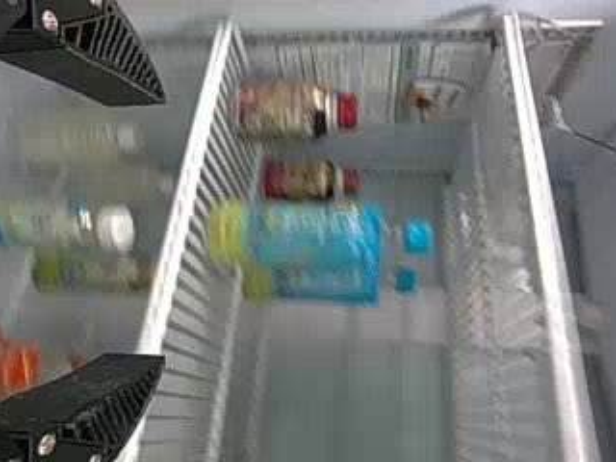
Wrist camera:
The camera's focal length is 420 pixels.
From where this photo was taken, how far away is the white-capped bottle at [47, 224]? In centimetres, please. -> 42.0
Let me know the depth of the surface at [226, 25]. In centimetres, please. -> 43.2
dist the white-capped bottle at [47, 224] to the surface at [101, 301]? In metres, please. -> 0.283
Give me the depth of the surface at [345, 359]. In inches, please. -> 24.0
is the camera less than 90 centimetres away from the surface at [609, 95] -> yes
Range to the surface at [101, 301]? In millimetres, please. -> 668
